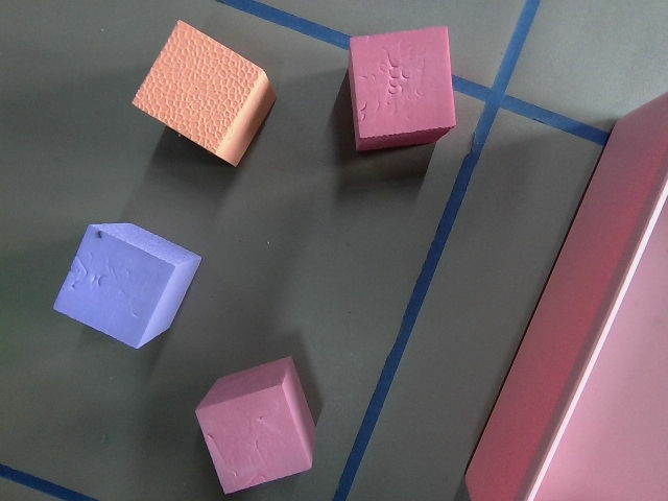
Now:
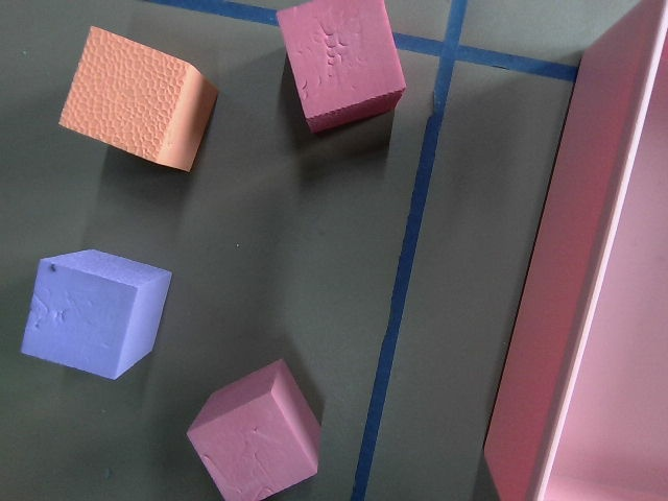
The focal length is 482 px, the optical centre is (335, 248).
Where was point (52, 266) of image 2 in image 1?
[99, 233]
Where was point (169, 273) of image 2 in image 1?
[199, 258]
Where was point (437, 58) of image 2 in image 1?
[483, 103]
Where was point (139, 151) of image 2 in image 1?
[201, 141]
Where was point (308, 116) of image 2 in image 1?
[362, 136]
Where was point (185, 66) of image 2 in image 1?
[258, 71]
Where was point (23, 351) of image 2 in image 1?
[55, 307]
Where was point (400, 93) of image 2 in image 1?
[448, 129]
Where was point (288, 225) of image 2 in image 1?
[319, 232]
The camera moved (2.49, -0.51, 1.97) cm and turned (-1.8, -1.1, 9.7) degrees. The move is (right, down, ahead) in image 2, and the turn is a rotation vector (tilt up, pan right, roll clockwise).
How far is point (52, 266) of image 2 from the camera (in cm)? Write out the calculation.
Match in image 1: (99, 233)
Lens distortion: small
Without the rotation = (99, 233) rotated by (1.8, 1.1, -9.7) degrees = (110, 257)
Shift in x = 110 - 52 = 58 px
Pixels from centre = 110 - 335 = -225 px
Depth = (focal length * move right - pixels from centre * move ahead) / shift = (482 * 2.49 - (-225) * 1.97) / 58 = (1200.18 - (-443.25)) / 58 = 1643.43 / 58 = 28.3 cm
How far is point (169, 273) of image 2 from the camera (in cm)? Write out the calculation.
Match in image 1: (199, 258)
Lens distortion: small
Without the rotation = (199, 258) rotated by (1.8, 1.1, -9.7) degrees = (211, 265)
Shift in x = 211 - 169 = 42 px
Pixels from centre = 211 - 335 = -124 px
Depth = (focal length * move right - pixels from centre * move ahead) / shift = (482 * 2.49 - (-124) * 1.97) / 42 = (1200.18 - (-244.28)) / 42 = 1444.46 / 42 = 34.4 cm
